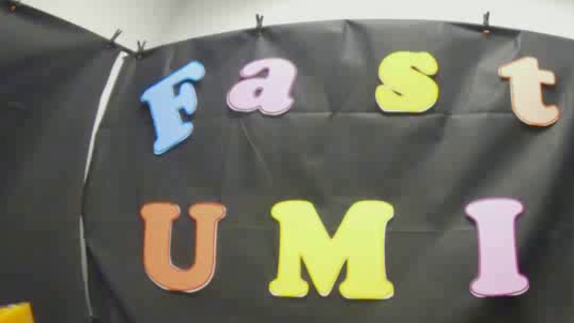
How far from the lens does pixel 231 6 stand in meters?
1.285

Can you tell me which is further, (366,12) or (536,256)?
(366,12)

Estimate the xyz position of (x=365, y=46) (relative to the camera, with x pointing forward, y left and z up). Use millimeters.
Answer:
(1126, -234, 464)

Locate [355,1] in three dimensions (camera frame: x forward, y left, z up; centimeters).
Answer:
(126.2, -20.4, 75.9)

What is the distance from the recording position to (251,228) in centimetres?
101.3

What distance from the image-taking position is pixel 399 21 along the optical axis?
1.131m

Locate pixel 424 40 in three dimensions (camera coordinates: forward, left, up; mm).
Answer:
(1072, -431, 505)

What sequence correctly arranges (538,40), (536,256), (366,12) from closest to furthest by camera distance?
(536,256)
(538,40)
(366,12)

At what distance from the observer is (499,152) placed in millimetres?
859

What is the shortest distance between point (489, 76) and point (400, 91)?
30.3 centimetres

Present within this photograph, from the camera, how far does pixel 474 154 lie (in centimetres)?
87.8

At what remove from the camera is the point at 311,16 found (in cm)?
127.8

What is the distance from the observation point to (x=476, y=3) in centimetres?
109.9

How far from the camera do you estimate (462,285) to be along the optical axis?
30.32 inches

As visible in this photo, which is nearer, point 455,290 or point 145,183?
point 455,290

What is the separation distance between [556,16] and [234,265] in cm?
158.6

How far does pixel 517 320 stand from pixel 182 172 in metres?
1.141

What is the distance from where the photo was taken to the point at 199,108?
3.791ft

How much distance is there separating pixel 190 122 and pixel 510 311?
3.954 ft

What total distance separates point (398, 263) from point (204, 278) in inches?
23.35

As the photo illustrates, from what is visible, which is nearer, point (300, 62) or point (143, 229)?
point (143, 229)

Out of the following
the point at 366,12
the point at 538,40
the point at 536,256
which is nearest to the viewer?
the point at 536,256

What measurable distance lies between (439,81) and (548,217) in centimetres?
59.4
